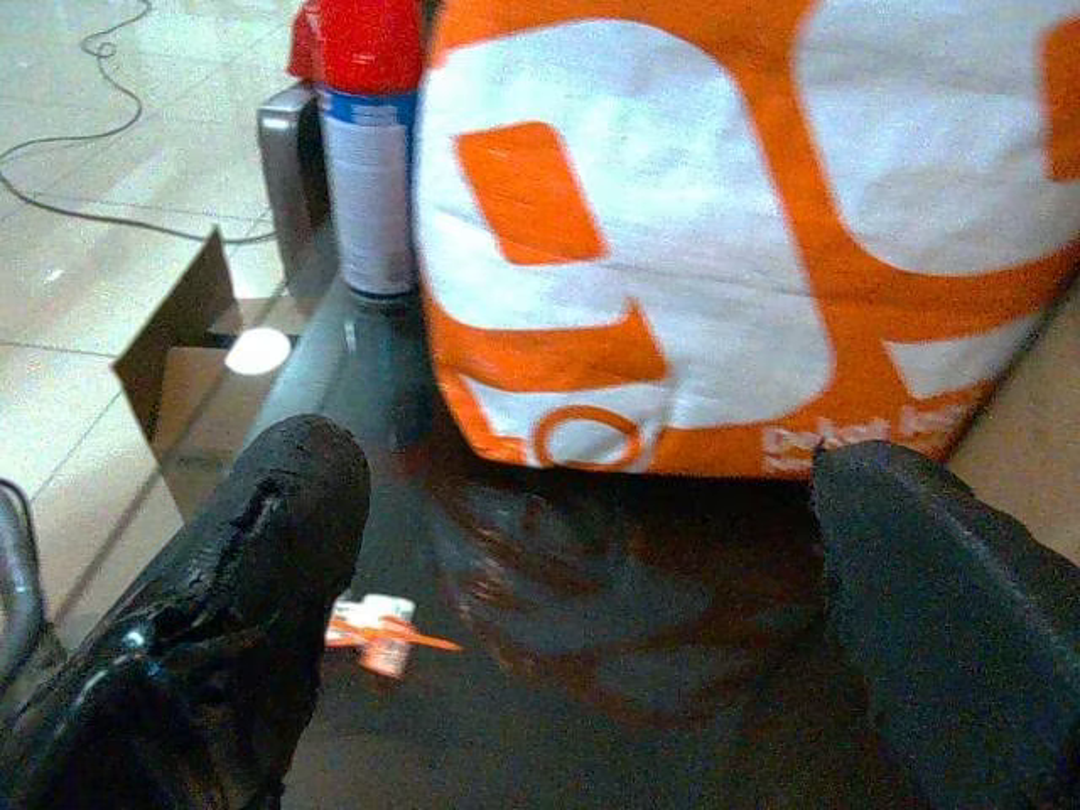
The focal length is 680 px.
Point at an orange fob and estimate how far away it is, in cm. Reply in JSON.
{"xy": [385, 626], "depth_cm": 30.2}
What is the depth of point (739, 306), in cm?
28.2
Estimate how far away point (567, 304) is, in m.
0.298
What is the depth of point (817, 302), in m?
0.277
